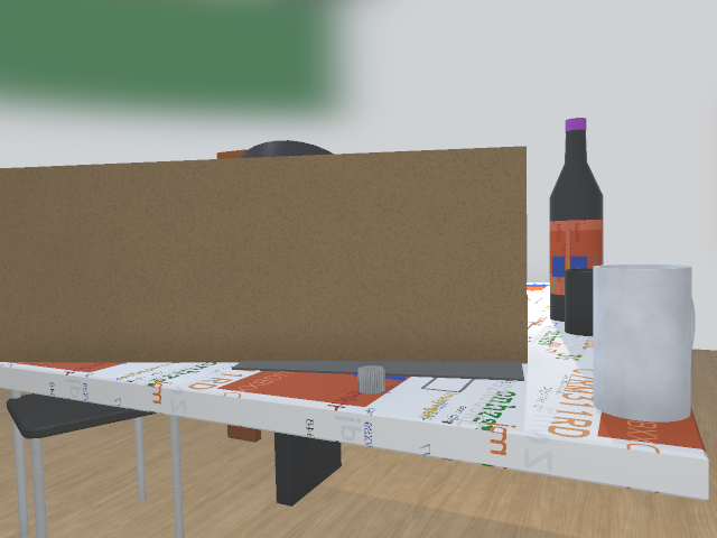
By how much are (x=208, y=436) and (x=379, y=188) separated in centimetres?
244.1

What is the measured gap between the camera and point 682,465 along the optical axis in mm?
332

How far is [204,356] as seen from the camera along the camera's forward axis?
0.609 metres

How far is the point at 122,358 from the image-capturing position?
62.1 centimetres

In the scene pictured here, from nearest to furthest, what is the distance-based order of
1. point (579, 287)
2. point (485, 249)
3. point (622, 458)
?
1. point (622, 458)
2. point (485, 249)
3. point (579, 287)

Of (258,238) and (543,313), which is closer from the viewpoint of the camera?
(258,238)

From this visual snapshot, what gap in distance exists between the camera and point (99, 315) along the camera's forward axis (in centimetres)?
62.1

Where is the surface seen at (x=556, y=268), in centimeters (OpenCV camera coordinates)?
(29.7, -0.1, 83.5)

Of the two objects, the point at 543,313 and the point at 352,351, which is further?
the point at 543,313

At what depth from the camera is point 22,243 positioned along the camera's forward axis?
0.627 metres

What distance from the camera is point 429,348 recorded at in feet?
1.902

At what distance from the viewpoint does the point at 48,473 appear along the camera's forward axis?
7.625ft

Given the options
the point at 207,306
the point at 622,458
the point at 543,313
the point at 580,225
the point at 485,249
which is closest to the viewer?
the point at 622,458

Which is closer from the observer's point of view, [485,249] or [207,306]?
[485,249]

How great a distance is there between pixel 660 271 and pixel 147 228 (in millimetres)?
495

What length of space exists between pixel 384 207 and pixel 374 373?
185mm

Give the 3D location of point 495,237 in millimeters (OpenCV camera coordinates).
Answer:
(139, -32, 565)

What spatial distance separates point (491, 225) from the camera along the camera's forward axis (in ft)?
1.854

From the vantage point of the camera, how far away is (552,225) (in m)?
0.838

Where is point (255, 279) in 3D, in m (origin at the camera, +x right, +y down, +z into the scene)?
(-0.110, 0.011, 0.597)

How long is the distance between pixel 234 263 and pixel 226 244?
0.073ft

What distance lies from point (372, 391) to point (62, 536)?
6.032 ft

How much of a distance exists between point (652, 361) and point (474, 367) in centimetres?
19.1
